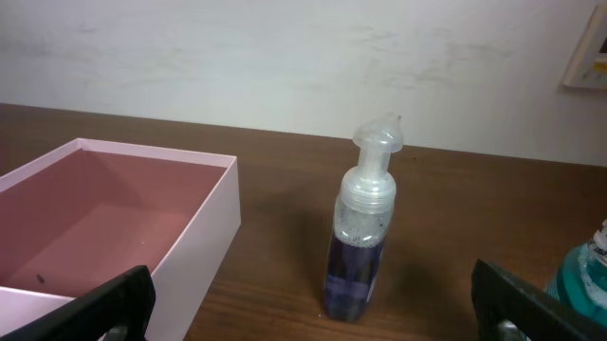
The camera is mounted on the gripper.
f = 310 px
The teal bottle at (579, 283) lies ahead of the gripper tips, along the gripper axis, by 4.7 cm.
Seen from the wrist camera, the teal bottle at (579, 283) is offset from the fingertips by 14.2 cm to the right.
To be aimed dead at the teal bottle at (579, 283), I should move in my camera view down.
